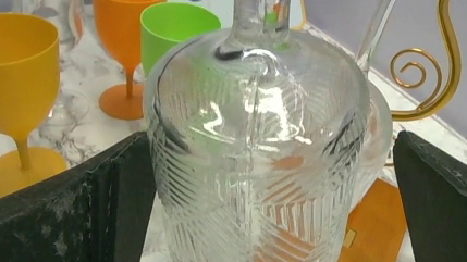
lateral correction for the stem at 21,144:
Left.
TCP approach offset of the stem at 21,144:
143 millimetres.
